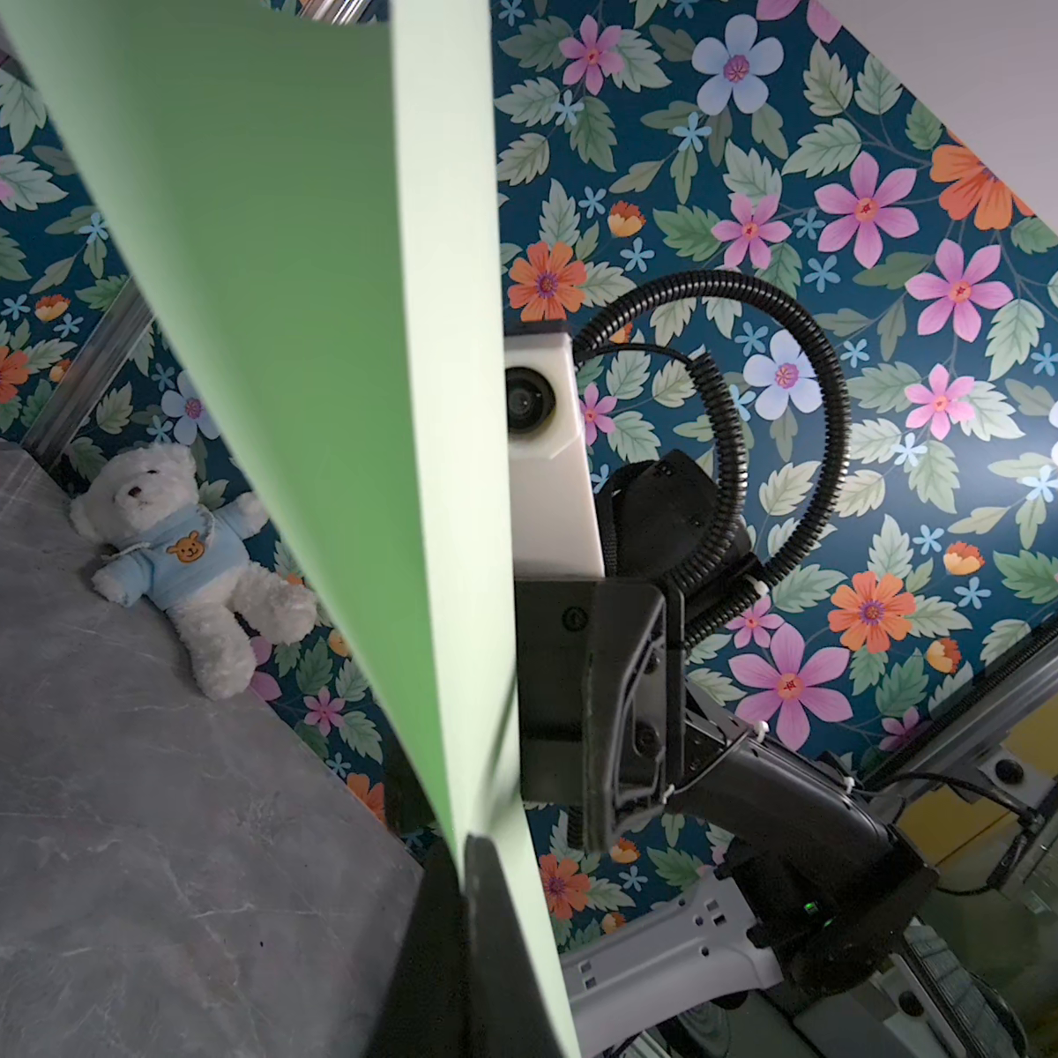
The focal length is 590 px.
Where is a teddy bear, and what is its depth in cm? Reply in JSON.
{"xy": [179, 560], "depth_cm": 70.0}
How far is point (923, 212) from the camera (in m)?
0.604
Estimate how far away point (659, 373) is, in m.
0.668
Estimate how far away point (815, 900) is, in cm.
41.2
